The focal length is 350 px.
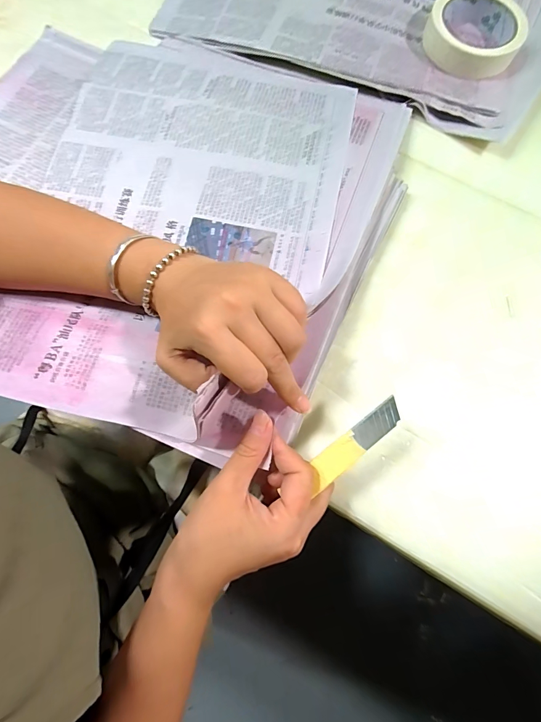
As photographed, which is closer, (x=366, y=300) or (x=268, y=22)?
(x=366, y=300)

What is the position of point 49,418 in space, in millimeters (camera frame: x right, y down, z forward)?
(-291, 75, 459)

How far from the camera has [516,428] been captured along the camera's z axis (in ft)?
0.94

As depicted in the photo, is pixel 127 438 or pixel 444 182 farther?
pixel 127 438

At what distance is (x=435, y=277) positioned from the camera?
320 mm

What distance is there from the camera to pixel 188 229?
0.988 ft

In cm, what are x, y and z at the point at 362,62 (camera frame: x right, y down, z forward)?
(9.6, -31.3, 35.8)

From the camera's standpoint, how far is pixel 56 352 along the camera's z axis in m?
0.26

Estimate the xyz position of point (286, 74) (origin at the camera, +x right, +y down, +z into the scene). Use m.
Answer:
(0.017, -0.302, 0.360)

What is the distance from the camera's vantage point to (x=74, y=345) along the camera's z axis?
264 mm

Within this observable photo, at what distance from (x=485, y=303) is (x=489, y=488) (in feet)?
0.52

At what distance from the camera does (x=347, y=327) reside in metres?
0.30

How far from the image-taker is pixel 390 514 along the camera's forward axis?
0.27 metres

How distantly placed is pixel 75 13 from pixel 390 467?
1.960 feet

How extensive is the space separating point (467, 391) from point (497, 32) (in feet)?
1.33

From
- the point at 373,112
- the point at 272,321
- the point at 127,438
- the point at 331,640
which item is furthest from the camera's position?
the point at 331,640

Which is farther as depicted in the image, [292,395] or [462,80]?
[462,80]

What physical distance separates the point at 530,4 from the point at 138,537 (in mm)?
736

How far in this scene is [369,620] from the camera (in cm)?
90.8

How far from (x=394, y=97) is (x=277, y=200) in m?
0.18

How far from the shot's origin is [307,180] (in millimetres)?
311

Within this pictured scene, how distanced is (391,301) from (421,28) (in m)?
0.33

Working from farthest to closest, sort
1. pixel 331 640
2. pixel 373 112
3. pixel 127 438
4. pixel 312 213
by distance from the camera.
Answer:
pixel 331 640 → pixel 127 438 → pixel 373 112 → pixel 312 213
